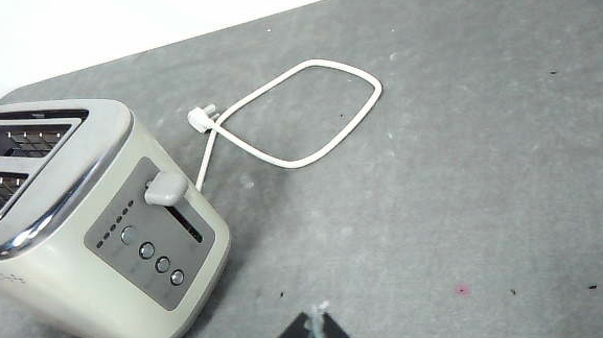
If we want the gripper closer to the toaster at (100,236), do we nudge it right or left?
left

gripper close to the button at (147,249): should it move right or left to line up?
left

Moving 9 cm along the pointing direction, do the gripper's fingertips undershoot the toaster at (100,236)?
Yes.

